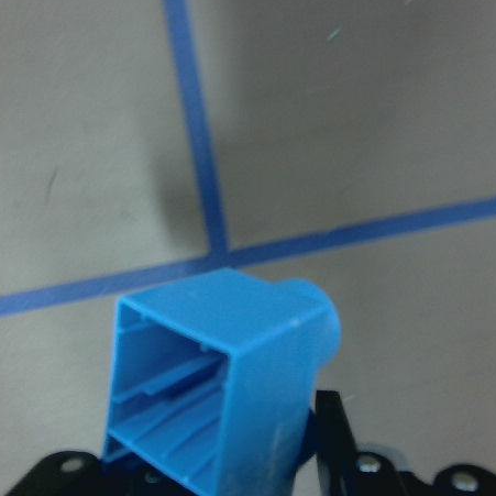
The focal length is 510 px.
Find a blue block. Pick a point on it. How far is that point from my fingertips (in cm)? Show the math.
Where the fingertips would meet: pixel (297, 416), depth ≈ 16.0 cm
Blue block: pixel (239, 430), depth ≈ 12.0 cm
Ahead = object depth − fingertip depth = 12.0 − 16.0 = -4.0 cm
Right of the fingertips ≈ -1.7 cm
Down from the fingertips ≈ -1.1 cm
Distance = √(ahead² + right² + down²) = √((-4.0)² + (-1.7)² + (-1.1)²) = 4.5 cm
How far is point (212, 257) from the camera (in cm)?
24.5
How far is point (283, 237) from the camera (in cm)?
24.5
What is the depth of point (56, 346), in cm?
24.8
